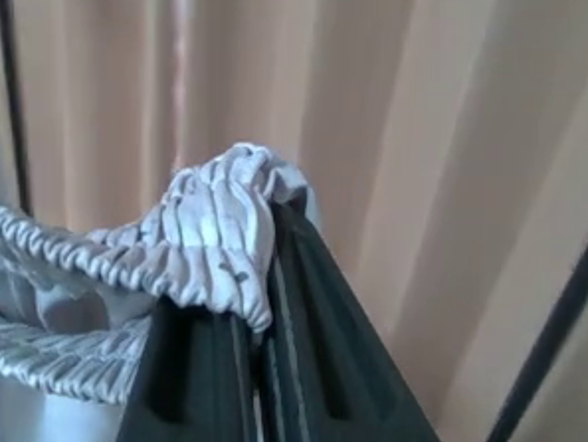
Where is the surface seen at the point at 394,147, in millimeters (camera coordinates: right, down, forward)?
(123, -90, 828)

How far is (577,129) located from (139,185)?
0.69 m

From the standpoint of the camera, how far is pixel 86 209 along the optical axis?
1.19 meters

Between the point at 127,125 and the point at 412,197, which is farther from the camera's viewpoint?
the point at 127,125

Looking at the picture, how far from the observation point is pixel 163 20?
87.4 cm

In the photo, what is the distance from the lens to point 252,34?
0.86 metres

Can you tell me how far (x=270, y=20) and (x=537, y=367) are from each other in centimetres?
50.5

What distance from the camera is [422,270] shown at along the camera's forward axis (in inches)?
34.32

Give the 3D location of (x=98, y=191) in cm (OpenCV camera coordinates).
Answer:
(-36.5, -5.6, 116.6)

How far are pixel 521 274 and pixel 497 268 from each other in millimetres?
29

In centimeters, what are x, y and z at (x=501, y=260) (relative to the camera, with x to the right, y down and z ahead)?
(25.6, 5.1, 84.5)

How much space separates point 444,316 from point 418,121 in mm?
291

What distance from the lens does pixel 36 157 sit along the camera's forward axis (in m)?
1.14

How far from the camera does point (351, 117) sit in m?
0.84

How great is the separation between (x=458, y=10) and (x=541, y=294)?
0.36 m

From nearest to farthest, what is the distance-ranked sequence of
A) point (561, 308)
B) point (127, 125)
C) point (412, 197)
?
point (561, 308), point (412, 197), point (127, 125)

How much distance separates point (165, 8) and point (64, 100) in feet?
1.00

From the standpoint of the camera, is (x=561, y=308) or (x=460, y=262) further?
(x=460, y=262)

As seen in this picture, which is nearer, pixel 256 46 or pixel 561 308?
pixel 561 308

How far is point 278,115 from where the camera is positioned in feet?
2.85

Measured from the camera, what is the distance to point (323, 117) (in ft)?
2.78

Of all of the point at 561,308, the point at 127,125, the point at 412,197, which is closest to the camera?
the point at 561,308

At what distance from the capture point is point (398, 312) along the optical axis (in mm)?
910
